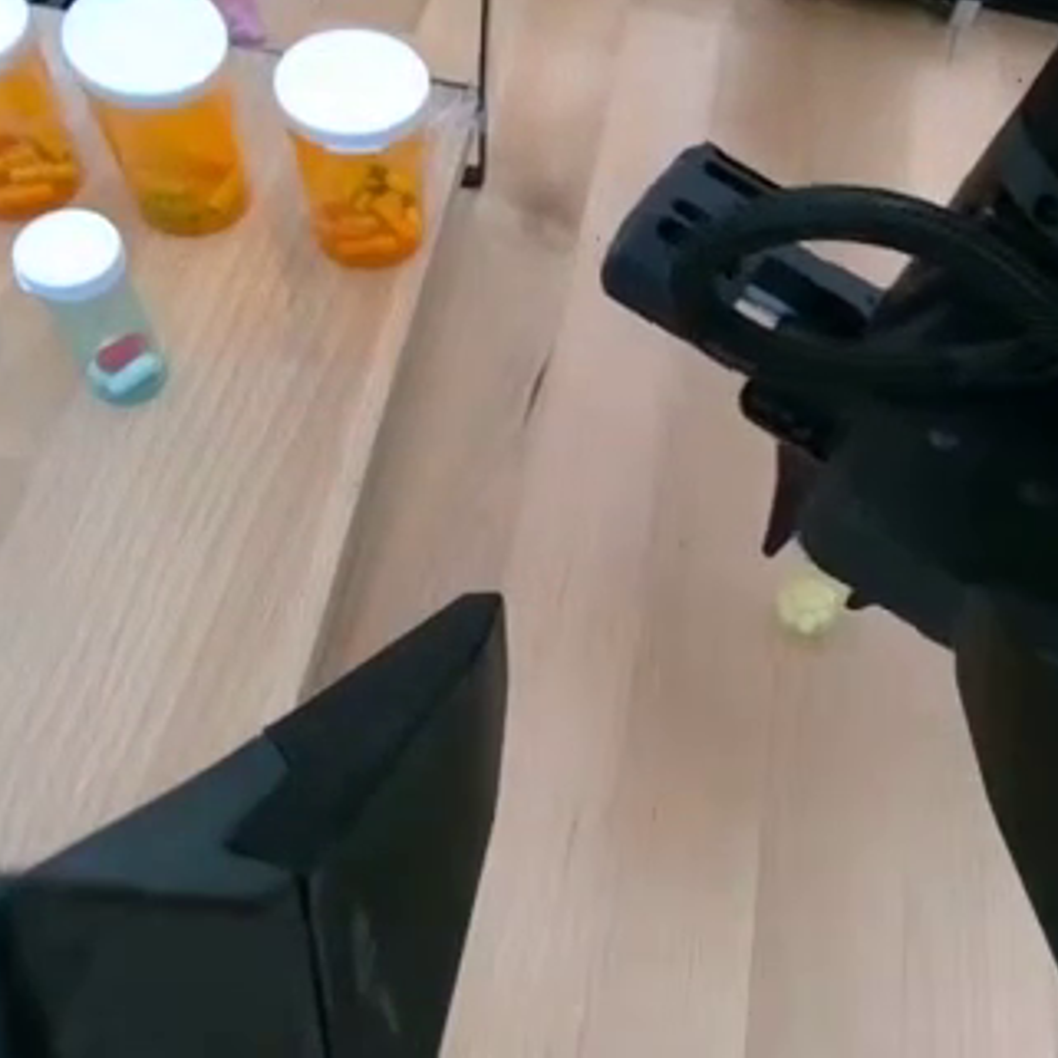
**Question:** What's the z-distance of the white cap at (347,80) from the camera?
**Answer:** Approximately 31.9 cm.

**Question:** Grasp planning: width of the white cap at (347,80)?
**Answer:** Approximately 4.5 cm.

